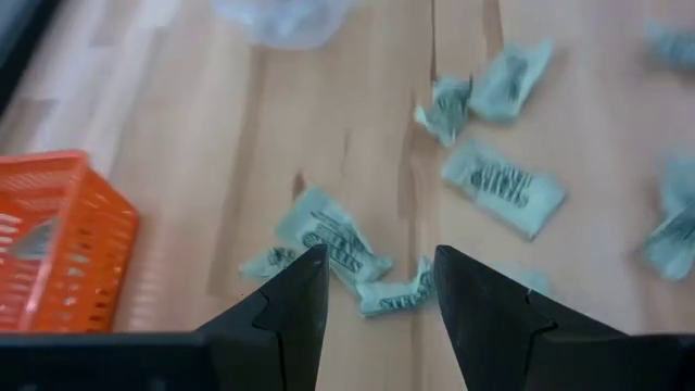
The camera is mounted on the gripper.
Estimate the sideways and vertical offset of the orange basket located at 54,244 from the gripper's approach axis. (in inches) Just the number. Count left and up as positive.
(+6.0, -0.9)
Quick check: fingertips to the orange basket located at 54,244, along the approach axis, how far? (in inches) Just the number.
2.1
